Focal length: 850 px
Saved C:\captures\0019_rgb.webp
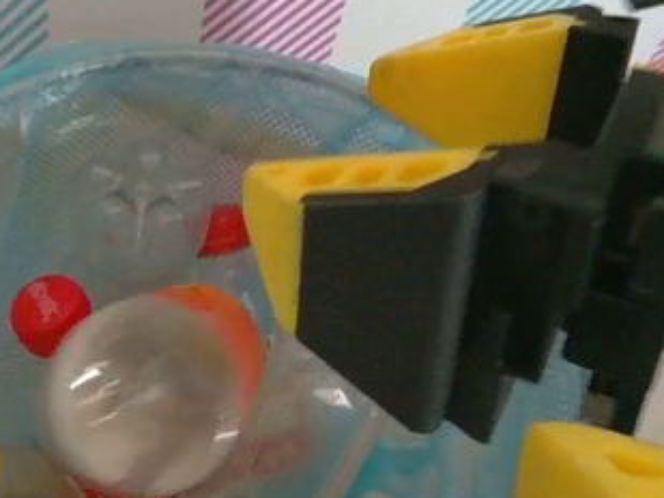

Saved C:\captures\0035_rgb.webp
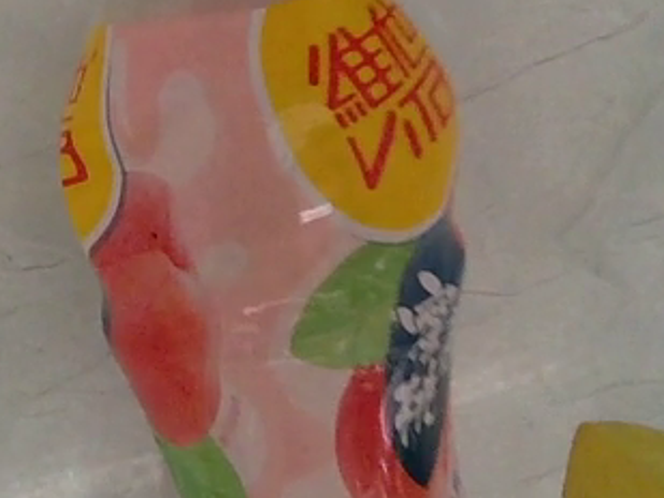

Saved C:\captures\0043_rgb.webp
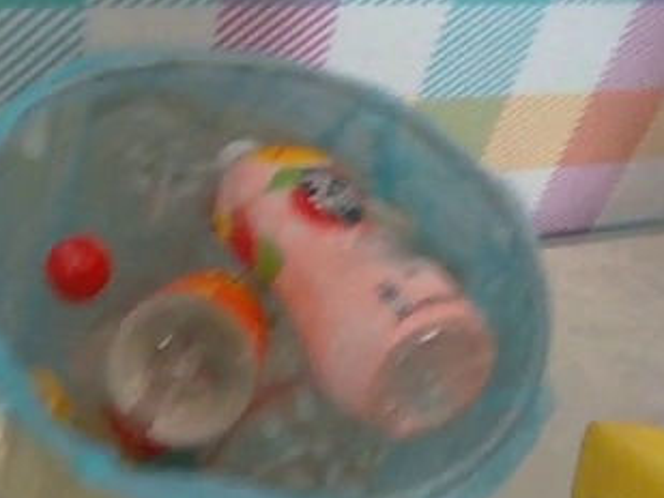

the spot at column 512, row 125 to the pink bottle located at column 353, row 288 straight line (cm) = 44.7
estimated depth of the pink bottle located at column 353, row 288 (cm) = 33.1
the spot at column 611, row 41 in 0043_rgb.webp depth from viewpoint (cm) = 70.3
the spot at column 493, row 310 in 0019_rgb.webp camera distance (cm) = 17.2
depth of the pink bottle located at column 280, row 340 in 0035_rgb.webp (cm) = 12.7
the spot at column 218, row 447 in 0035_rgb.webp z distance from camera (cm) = 13.6
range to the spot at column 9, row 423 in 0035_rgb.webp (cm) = 18.3
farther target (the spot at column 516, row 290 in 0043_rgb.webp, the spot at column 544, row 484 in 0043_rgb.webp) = spot at column 544, row 484 in 0043_rgb.webp
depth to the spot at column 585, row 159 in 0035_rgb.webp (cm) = 21.1
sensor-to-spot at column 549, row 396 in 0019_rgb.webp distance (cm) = 29.9
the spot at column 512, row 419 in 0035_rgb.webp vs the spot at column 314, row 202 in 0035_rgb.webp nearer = spot at column 314, row 202 in 0035_rgb.webp
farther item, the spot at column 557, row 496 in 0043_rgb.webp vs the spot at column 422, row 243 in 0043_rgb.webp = spot at column 557, row 496 in 0043_rgb.webp
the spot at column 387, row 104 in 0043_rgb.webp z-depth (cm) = 44.5
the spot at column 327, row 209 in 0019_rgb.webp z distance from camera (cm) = 17.1
